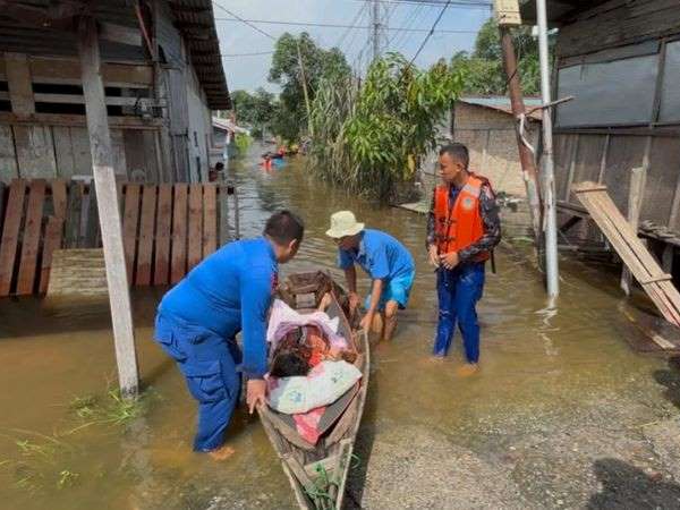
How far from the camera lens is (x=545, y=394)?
4.57 metres

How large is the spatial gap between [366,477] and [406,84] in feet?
38.5

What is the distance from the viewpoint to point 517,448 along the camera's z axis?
3.79 meters

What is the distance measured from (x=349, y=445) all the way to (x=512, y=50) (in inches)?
244

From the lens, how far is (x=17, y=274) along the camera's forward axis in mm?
6813

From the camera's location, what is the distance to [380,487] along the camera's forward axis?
11.1 ft

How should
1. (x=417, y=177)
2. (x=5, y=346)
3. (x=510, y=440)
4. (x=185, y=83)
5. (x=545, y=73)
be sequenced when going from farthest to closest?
(x=417, y=177) > (x=185, y=83) > (x=545, y=73) > (x=5, y=346) > (x=510, y=440)

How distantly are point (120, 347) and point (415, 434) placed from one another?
99.2 inches

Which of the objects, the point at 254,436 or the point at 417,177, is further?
the point at 417,177

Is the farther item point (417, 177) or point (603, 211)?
point (417, 177)

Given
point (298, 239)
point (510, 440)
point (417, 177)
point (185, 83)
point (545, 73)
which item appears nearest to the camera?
point (298, 239)

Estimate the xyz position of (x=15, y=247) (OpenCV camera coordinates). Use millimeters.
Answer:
(-4480, -101, 6789)

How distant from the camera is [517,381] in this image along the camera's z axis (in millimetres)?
4810

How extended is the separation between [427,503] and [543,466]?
93 cm

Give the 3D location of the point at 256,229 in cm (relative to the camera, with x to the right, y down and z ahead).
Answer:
(-198, -60, 1192)

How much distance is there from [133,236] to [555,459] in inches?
230

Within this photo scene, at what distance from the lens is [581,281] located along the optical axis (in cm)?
776

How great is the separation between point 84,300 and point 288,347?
3.81 meters

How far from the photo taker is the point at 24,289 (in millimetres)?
6725

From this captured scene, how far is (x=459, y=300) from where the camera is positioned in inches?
181

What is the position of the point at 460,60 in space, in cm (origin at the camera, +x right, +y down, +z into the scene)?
(322, -520, 1363)

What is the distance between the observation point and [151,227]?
706 cm
